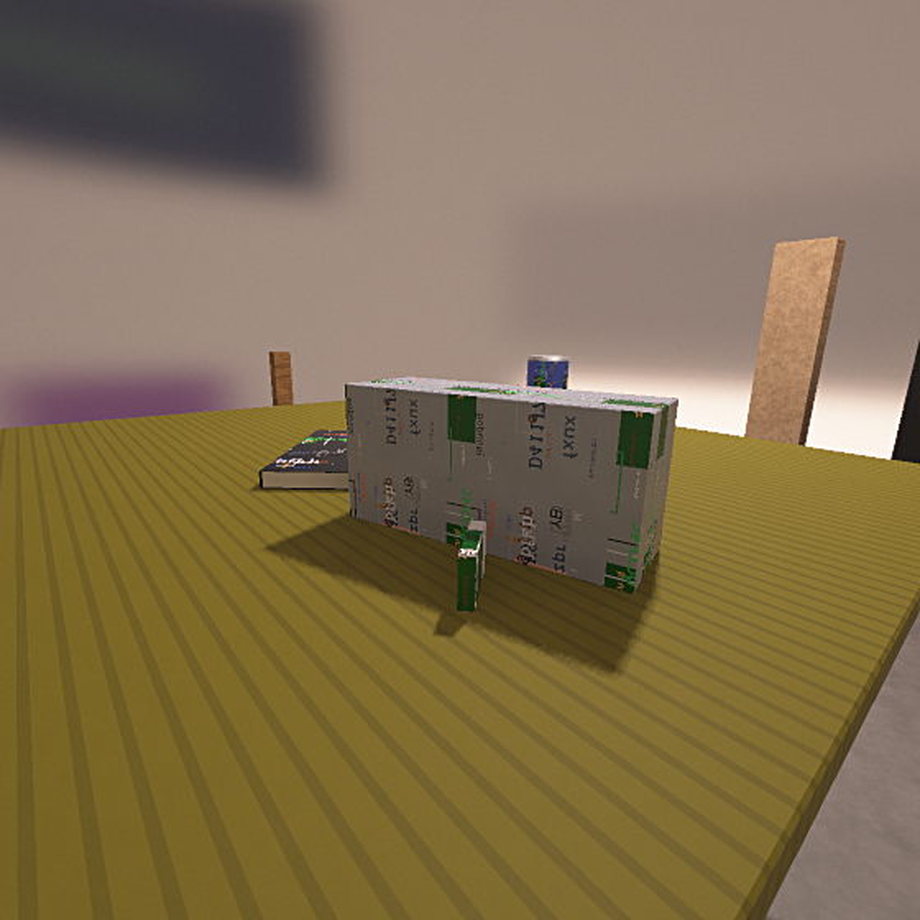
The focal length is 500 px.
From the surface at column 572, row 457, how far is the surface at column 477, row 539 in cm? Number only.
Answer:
8.2
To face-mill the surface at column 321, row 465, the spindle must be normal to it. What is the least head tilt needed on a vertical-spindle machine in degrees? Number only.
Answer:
2
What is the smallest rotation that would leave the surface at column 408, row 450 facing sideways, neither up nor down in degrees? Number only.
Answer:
0
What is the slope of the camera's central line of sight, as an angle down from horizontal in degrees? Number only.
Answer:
15
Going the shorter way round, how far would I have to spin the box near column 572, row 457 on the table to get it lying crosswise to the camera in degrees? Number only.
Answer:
32
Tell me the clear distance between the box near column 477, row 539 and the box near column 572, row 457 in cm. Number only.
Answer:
2.4
